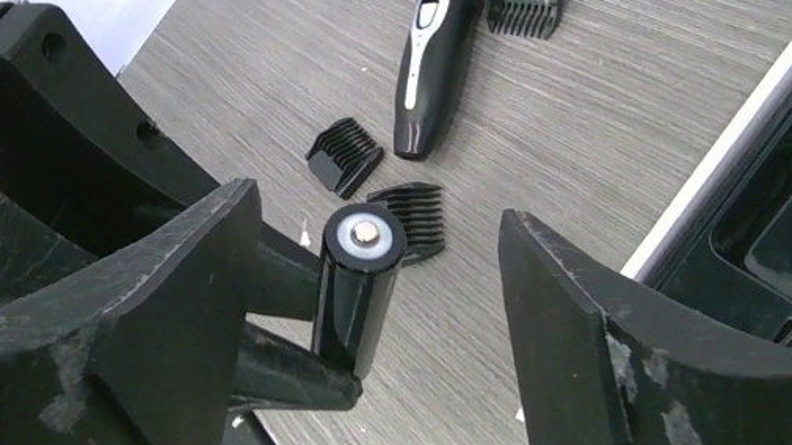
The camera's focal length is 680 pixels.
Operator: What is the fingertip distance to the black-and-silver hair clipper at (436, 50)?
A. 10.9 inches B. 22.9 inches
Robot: A
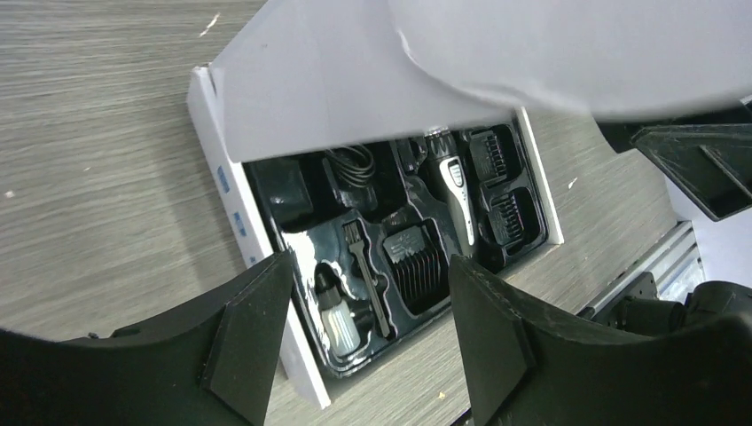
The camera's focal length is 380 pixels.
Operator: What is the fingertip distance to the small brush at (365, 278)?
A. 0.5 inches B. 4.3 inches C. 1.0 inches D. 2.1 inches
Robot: B
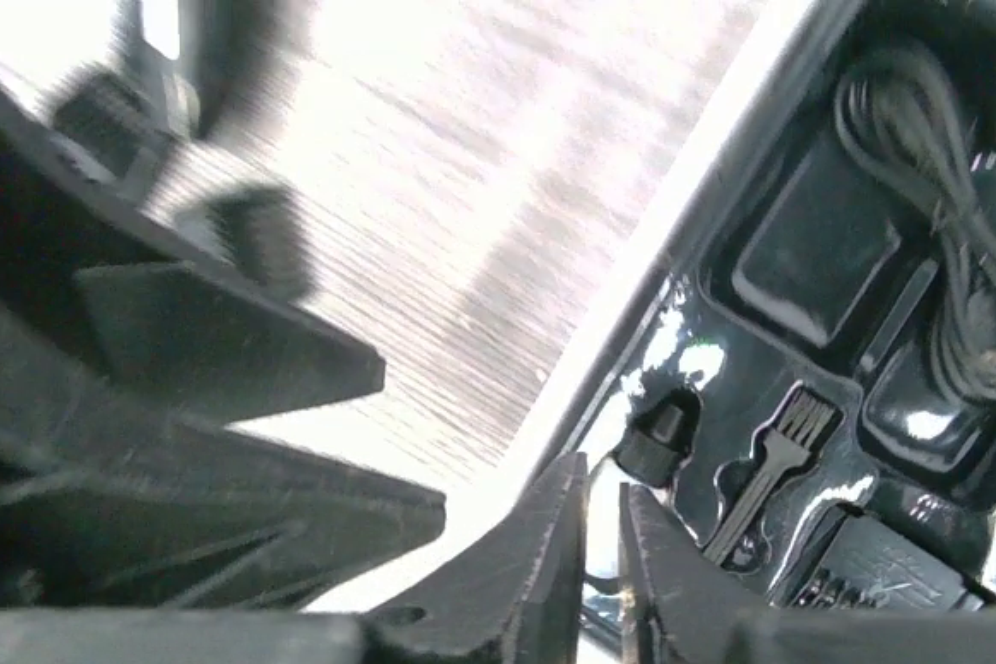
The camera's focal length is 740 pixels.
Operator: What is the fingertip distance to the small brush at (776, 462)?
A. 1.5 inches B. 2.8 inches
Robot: B
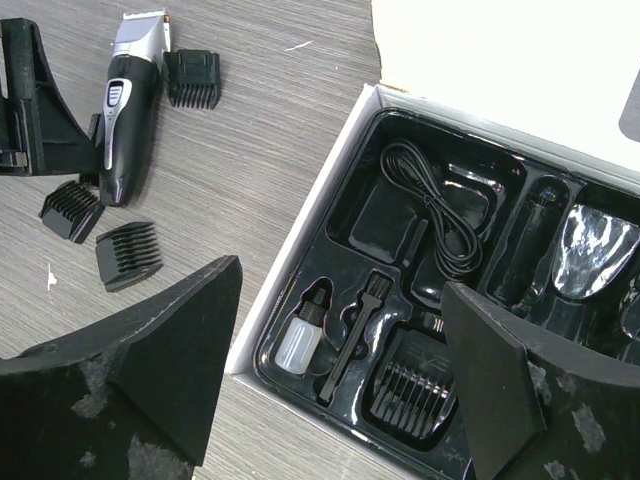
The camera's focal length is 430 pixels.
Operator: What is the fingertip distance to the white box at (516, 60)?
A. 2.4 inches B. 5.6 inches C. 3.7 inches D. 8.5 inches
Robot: D
